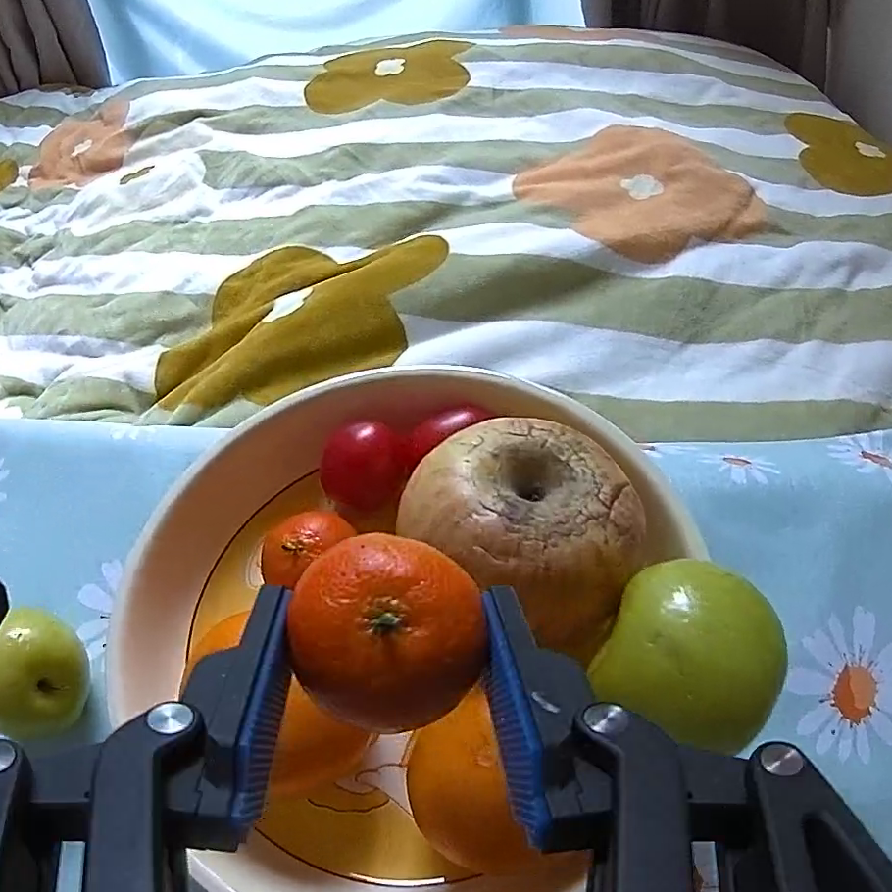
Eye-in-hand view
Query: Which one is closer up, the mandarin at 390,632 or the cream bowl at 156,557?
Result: mandarin
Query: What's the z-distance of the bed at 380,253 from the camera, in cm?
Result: 59.5
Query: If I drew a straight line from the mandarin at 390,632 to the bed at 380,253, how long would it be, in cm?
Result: 54.8
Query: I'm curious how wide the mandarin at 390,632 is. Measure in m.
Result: 0.036
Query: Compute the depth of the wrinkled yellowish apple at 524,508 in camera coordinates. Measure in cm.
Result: 15.2
